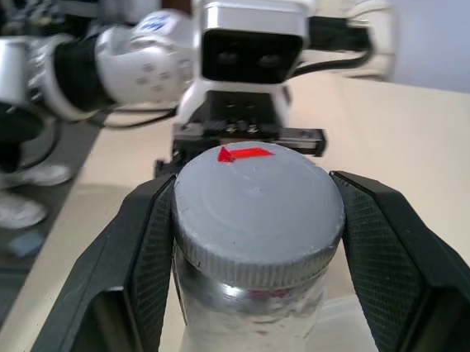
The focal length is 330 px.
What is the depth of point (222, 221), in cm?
8.0
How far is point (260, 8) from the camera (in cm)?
12.7
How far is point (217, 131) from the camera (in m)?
0.158
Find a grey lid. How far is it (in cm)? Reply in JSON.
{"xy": [261, 220], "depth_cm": 8.1}
